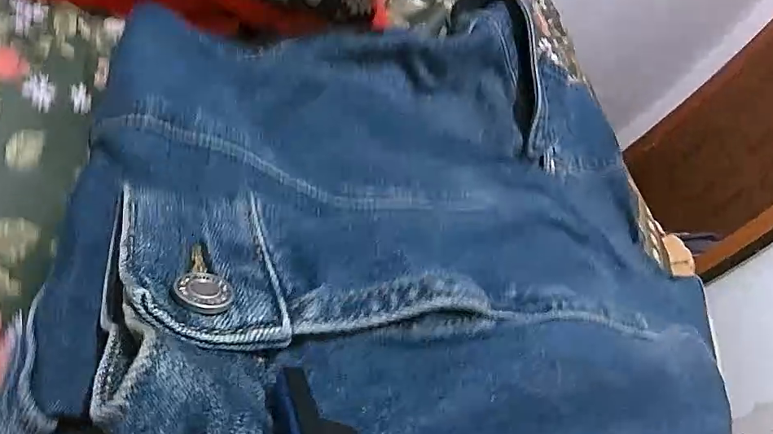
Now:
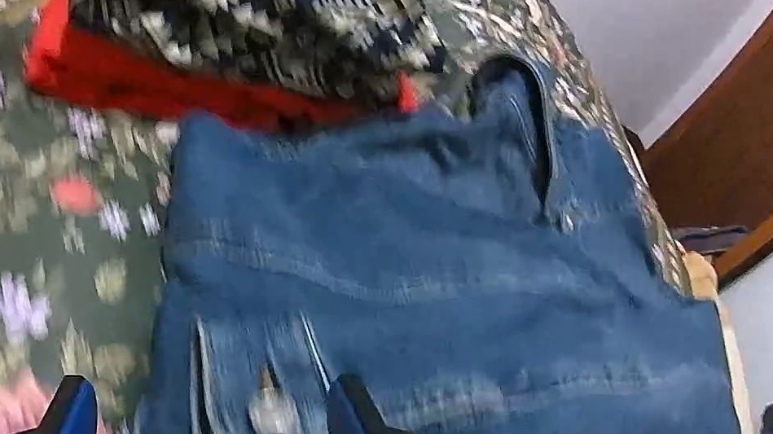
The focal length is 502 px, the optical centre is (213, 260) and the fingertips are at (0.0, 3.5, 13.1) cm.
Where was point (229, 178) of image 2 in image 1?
[175, 62]
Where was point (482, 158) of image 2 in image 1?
[461, 81]
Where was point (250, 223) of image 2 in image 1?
[193, 105]
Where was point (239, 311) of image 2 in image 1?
[173, 186]
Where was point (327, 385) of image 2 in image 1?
[271, 273]
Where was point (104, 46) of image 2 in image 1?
out of view
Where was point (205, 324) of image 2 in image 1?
[131, 186]
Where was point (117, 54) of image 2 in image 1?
out of view
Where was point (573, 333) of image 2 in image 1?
[563, 260]
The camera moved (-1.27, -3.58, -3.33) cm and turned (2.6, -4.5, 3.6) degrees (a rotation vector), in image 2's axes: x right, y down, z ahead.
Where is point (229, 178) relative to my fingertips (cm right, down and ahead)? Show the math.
Match in image 1: (175, 62)
Lens distortion: too large to triangulate
Depth ≈ 24.5 cm
Right of the camera = (x - centre x) · depth / focal length = (229 - 213) · 24.5 / 502 = 0.8 cm
Down from the camera = (y - centre y) · depth / focal length = (178 - 260) · 24.5 / 502 = -4.0 cm
From the fingertips = (right, down, depth) - fingertips = (0.8, -4.0, 24.5) - (0.0, 3.5, 13.1) = (0.8, -7.5, 11.4) cm
If I closed now, would that point be between the fingertips? no
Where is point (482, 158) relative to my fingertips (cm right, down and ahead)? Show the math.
Match in image 1: (461, 81)
Lens distortion: too large to triangulate
Depth ≈ 27.0 cm
Right of the camera ≈ 16.4 cm
Down from the camera ≈ -6.2 cm
From the fingertips = (right, down, depth) - fingertips = (16.4, -6.2, 27.0) - (0.0, 3.5, 13.1) = (16.4, -9.7, 13.9) cm
If I closed now, would that point be between the fingertips? no
